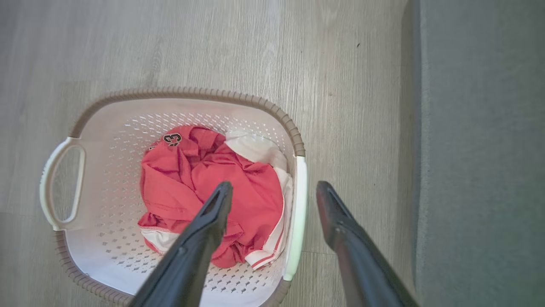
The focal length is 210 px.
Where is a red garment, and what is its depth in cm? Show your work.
Position in the image: (190, 162)
Edge pixels: (141, 162), (274, 227)
Size in pixels = √((274 − 141)² + (227 − 162)²) = 148 px
True size ≈ 21.6 cm
Distance = focal length × true size / size in pixels = 210 × 21.6 / 148 = 30.6 cm
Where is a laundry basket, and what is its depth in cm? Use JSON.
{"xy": [112, 149], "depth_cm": 30.1}
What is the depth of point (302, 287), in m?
0.34
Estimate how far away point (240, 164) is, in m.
0.31
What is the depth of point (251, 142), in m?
0.29
